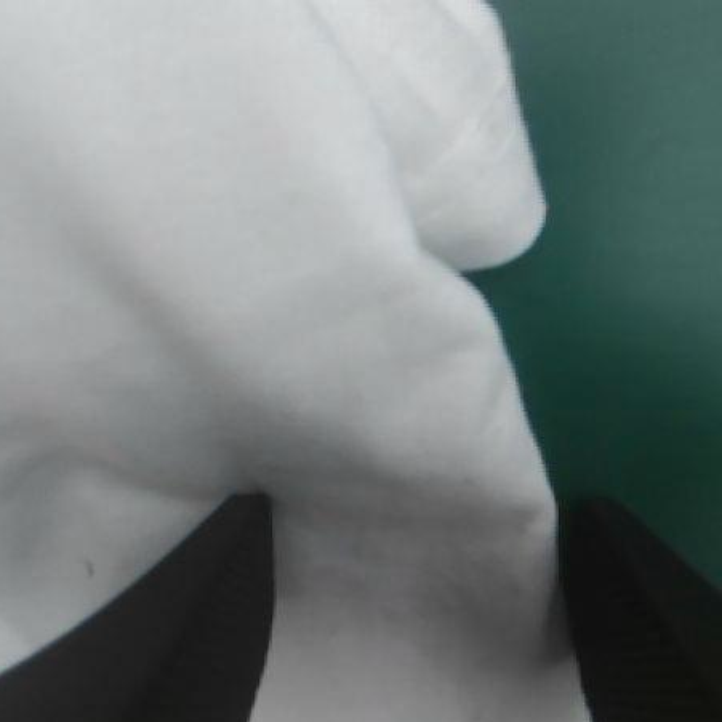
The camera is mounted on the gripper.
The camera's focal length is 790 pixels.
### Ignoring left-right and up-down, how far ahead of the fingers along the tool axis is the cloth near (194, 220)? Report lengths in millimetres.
6 millimetres

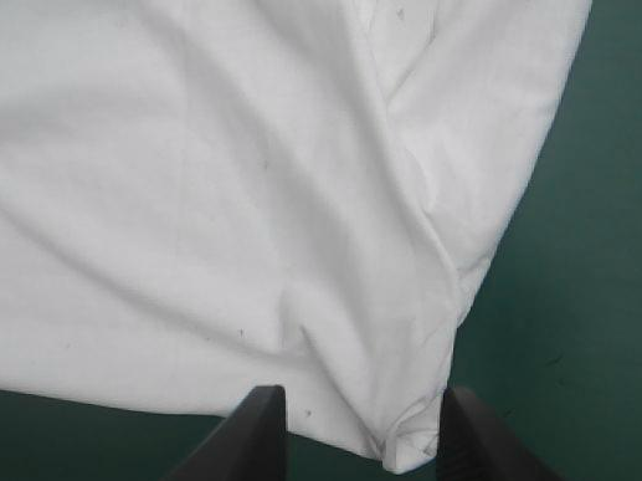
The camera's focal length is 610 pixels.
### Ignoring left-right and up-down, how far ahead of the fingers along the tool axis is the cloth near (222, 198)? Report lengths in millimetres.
180 millimetres

